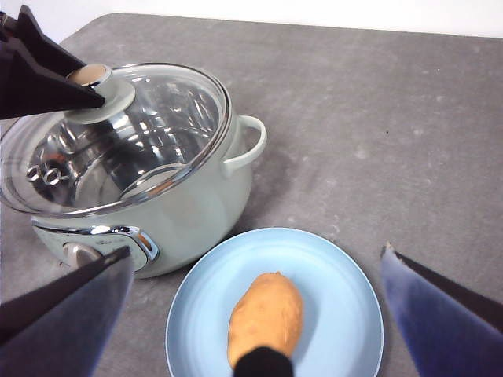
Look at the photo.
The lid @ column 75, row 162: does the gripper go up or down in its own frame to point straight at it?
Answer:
down
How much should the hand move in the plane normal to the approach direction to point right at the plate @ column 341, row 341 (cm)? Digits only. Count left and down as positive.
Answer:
-7.7, 17.8
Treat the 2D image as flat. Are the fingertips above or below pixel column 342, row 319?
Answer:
above
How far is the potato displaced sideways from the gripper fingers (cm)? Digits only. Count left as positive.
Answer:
-0.7
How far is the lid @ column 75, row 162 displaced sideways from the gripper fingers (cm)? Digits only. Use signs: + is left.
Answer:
21.7
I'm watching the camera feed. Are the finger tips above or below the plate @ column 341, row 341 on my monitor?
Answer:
above
